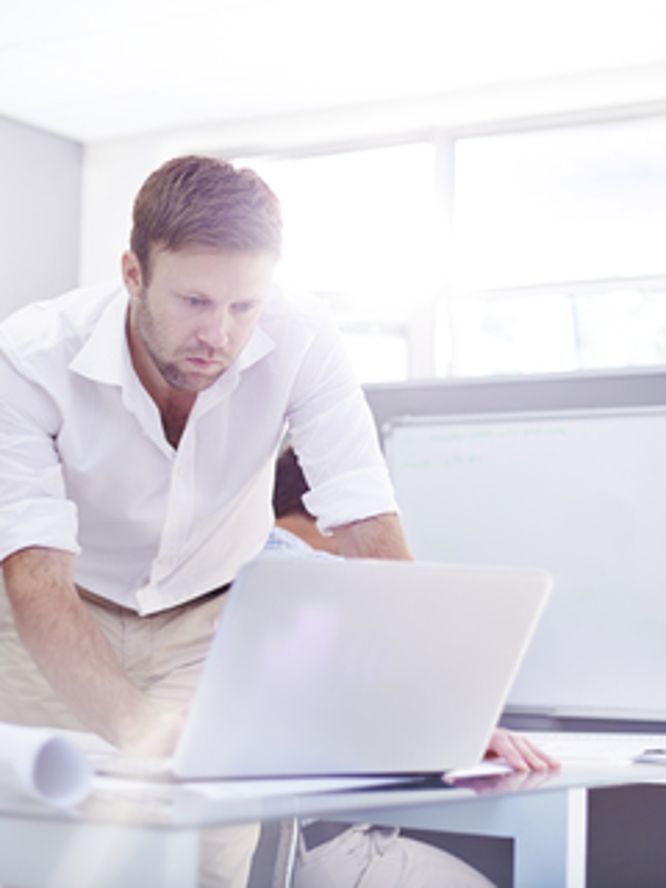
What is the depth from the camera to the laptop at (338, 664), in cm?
96.2
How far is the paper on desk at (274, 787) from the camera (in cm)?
90.9
